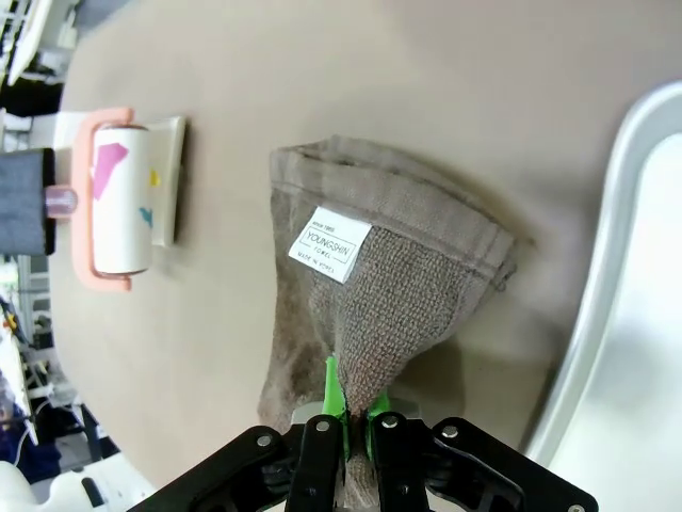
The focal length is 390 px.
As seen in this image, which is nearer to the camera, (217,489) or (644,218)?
(217,489)

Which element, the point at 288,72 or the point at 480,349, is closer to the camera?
the point at 480,349

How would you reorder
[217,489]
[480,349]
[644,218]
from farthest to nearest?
[480,349]
[644,218]
[217,489]

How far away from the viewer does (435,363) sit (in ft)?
0.566

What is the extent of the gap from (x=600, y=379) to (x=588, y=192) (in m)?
0.078

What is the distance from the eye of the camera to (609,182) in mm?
114

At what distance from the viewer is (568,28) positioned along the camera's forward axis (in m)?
0.122

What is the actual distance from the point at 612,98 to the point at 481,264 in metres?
0.093

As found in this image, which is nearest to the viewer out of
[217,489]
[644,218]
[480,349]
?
[217,489]

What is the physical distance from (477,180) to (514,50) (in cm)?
6.4

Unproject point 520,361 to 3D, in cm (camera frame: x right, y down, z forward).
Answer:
(7.8, 3.9, 14.7)

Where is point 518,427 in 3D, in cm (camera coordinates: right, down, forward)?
(8.1, 7.0, 14.8)

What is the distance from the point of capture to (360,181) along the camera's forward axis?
14.6 centimetres

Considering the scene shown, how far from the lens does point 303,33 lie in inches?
8.03

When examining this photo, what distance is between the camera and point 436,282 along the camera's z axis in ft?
0.400

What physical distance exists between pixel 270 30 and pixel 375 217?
6.59 inches

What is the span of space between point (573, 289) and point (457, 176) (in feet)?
0.226

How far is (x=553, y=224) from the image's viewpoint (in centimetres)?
13.8

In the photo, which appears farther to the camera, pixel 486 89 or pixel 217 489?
pixel 486 89

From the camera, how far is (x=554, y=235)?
138 millimetres

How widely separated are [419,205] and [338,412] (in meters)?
0.074

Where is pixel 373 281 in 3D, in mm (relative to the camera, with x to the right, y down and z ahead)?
(13, 4, 127)

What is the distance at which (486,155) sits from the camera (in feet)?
0.502
